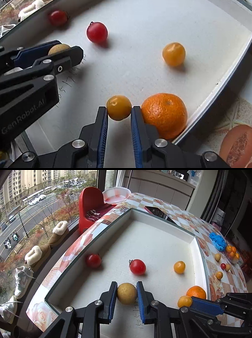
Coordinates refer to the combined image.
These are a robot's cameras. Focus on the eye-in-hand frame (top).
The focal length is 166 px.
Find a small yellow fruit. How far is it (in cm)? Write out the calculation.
Location: (119, 107)
Endpoints: (115, 95), (123, 119)
Span in the image = √((123 - 115)² + (119 - 95)²) = 25 px
True span ≈ 1.8 cm
Distance = focal length × true span / span in the image = 166 × 1.8 / 25 = 12.0 cm
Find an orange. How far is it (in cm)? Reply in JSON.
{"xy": [164, 115], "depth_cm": 10.6}
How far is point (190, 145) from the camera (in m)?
0.125
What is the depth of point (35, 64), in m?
0.116
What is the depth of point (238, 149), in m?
0.113
